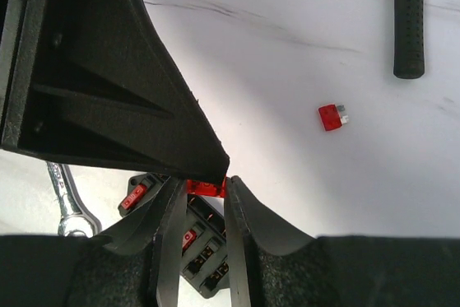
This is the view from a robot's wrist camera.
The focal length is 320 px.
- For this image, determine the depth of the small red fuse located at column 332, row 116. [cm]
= 24.1
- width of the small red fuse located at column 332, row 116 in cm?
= 1.6
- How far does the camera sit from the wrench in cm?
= 26.0
